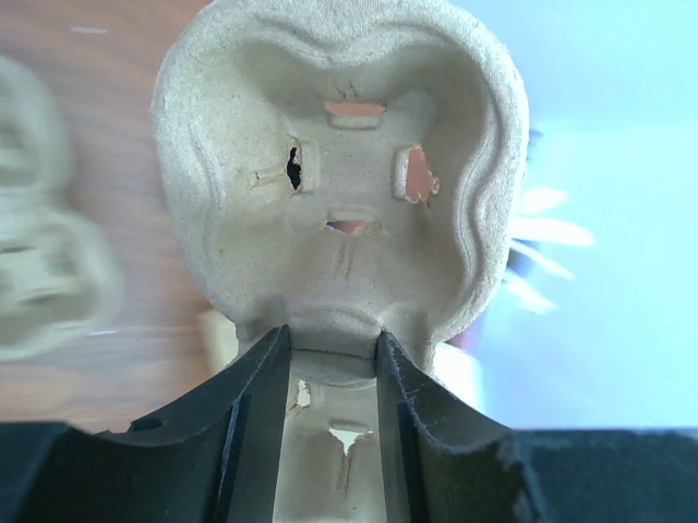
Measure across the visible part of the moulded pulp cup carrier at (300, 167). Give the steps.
True size ≈ 9.7 cm
Edges: (157, 147), (512, 197)
Size in pixels = √((512 − 157)² + (197 − 147)²) = 359 px
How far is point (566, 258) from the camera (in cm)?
80.1
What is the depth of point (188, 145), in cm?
11.5
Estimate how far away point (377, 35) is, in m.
0.105
